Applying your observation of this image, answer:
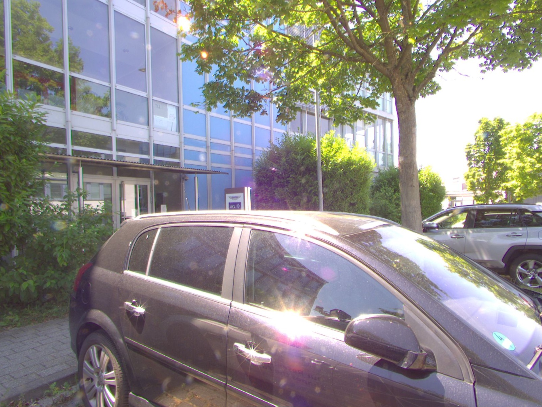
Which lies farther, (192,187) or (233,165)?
(233,165)

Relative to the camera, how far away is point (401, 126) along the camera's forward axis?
519 centimetres

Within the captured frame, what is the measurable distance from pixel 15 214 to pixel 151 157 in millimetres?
6121

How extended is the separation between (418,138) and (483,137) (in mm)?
23945

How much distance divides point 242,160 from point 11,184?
31.6 ft

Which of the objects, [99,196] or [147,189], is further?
[99,196]

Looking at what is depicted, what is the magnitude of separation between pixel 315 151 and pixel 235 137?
4.10 m

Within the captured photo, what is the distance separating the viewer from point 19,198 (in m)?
4.40

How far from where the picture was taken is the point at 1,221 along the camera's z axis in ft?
13.4

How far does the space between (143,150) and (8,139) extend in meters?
7.66

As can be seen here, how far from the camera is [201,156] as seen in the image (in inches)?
484

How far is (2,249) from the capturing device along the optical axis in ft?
15.2

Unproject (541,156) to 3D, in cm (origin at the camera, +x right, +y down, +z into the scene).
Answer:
(1595, -266, 1939)

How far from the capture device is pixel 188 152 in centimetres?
1187

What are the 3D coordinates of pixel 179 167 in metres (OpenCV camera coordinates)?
(-2.59, -0.97, 9.45)

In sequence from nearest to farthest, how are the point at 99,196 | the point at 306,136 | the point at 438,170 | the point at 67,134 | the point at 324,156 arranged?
the point at 67,134 → the point at 324,156 → the point at 306,136 → the point at 99,196 → the point at 438,170

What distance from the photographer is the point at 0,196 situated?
428 cm

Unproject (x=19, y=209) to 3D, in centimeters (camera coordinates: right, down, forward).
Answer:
(-330, 8, 443)

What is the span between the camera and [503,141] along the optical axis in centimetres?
2248

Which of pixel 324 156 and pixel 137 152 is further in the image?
pixel 137 152

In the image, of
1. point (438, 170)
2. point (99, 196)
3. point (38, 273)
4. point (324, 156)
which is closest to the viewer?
point (38, 273)

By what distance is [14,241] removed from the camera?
14.8 ft

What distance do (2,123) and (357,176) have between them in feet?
33.1
